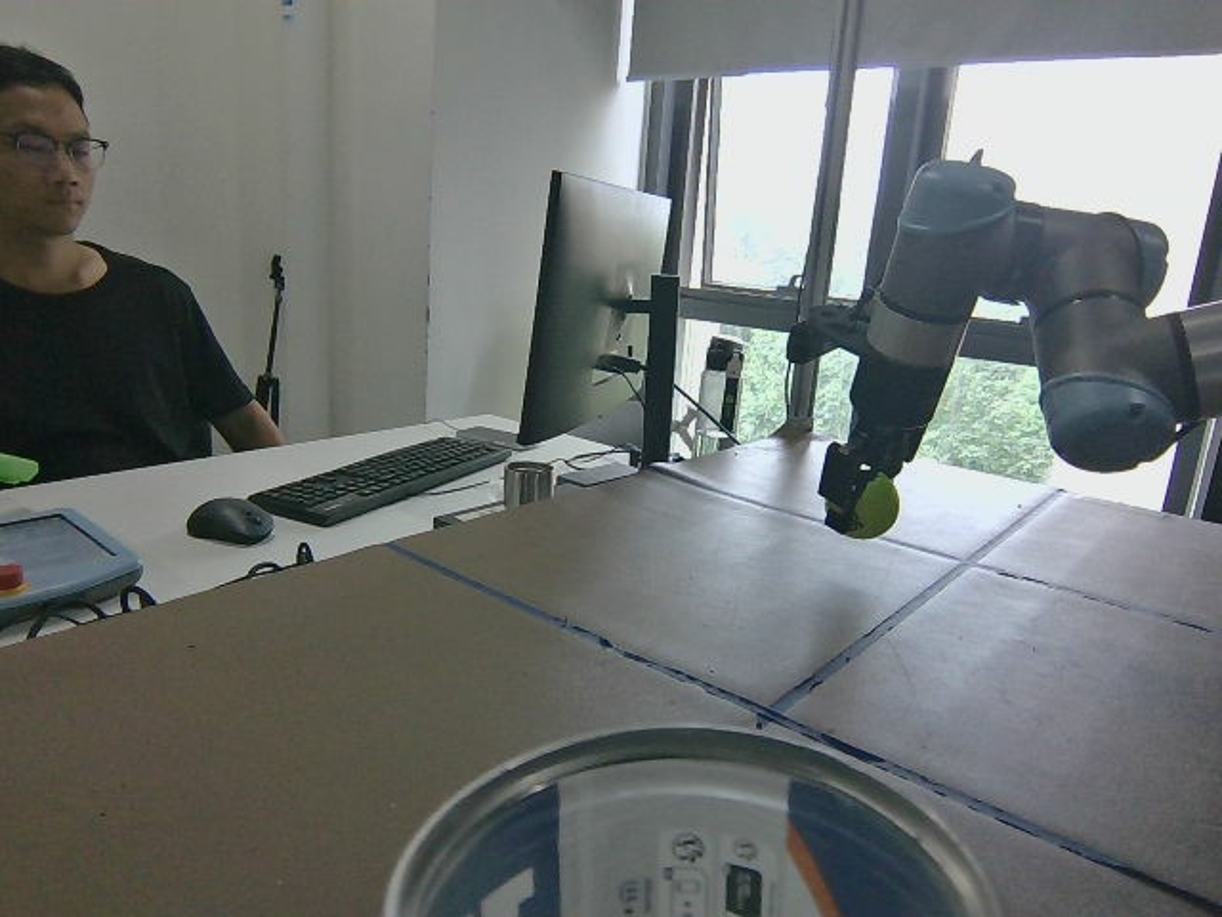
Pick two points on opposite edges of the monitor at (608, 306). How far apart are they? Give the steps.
Real size: about 31.3 cm
Endpoints: (595, 418), (623, 187)
Size in pixels = sqrt((623 - 595)^2 + (418 - 187)^2) = 233 px
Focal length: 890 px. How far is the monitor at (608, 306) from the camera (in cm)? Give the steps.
Depth = focal length * real size / size in pixels = 890 * 31.3 / 233 = 119.6 cm
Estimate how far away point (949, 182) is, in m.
0.65
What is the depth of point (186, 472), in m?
1.30
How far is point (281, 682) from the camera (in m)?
0.56
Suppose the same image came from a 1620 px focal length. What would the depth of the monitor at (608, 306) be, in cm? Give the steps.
Depth = focal length * real size / size in pixels = 1620 * 31.3 / 233 = 217.6 cm
